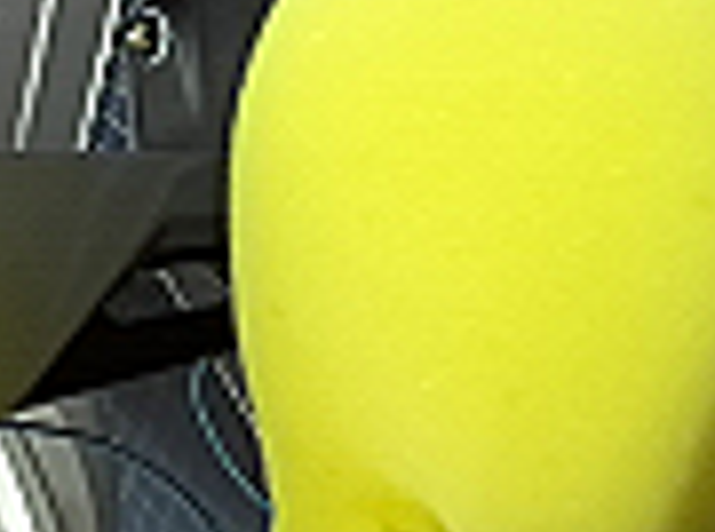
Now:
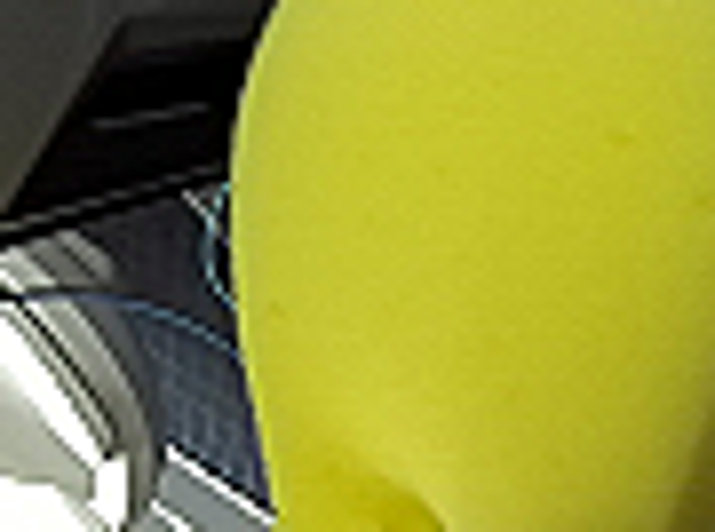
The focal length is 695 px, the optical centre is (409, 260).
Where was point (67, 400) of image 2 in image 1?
[24, 502]
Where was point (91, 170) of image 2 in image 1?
[102, 353]
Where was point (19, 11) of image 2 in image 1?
[70, 209]
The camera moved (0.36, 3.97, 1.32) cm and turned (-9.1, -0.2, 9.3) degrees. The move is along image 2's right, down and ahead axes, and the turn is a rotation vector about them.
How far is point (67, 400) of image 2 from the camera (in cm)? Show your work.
Same point in image 1: (24, 502)
Lens distortion: small
Without the rotation = (24, 502) rotated by (9.1, 0.2, -9.3) degrees = (78, 439)
Disparity in y = 439 - 400 = 39 px
Pixels from centre = 439 - 260 = 179 px
Depth = (focal length * move down - pixels from centre * move ahead) / disparity = (695 * 3.97 - 179 * 1.32) / 39 = (2759.15 - 236.28) / 39 = 2522.87 / 39 = 64.7 cm
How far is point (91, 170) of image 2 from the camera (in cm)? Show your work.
Same point in image 1: (102, 353)
Lens distortion: small
Without the rotation = (102, 353) rotated by (9.1, 0.2, -9.3) degrees = (119, 290)
Disparity in y = 290 - 170 = 120 px
Pixels from centre = 290 - 260 = 30 px
Depth = (focal length * move down - pixels from centre * move ahead) / disparity = (695 * 3.97 - 30 * 1.32) / 120 = (2759.15 - 39.6) / 120 = 2719.55 / 120 = 22.7 cm
